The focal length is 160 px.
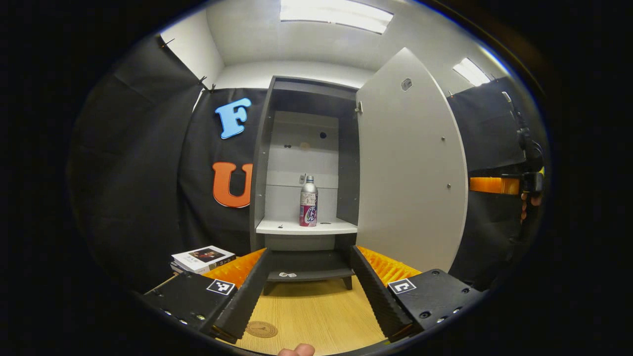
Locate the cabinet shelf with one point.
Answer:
(287, 227)

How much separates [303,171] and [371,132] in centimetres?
39.5

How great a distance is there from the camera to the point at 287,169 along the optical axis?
74.0 centimetres

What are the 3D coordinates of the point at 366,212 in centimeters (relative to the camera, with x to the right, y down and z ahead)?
(15.9, 12.3, 46.2)

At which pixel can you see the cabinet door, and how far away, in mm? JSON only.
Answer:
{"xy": [410, 168], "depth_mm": 302}

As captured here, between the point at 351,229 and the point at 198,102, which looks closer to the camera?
the point at 351,229

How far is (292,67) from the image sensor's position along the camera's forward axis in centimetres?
138.3

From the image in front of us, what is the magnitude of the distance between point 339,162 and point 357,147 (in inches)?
8.48

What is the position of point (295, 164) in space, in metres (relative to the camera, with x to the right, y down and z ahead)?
(-0.093, -0.071, 0.751)

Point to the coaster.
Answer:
(261, 329)

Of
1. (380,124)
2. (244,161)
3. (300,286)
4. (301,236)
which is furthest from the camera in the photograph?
(244,161)

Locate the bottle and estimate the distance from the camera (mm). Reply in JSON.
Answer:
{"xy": [308, 201], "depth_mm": 524}

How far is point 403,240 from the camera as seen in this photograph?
11.47 inches

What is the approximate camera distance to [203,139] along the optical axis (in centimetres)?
83.1

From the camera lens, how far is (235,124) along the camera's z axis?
919 millimetres

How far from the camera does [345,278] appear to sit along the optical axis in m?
0.484

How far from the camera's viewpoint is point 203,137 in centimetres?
83.3

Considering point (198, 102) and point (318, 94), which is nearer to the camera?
point (318, 94)

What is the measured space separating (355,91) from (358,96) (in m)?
0.041

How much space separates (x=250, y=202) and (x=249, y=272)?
35.8 centimetres

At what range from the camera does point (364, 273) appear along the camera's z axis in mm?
104
